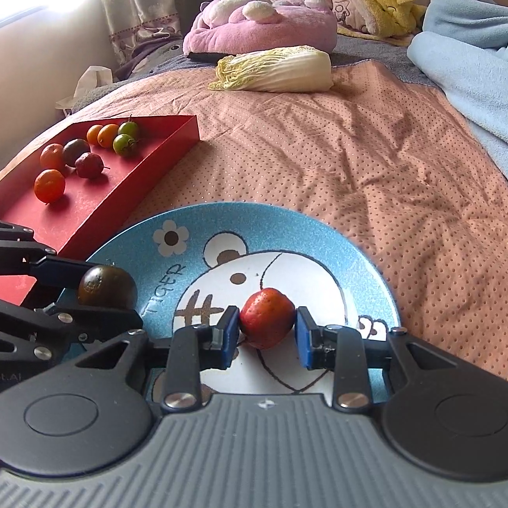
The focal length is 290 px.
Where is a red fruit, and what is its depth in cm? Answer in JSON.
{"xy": [268, 314], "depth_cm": 13.3}
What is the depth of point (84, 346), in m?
0.110
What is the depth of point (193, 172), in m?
0.281
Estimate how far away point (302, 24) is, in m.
0.447
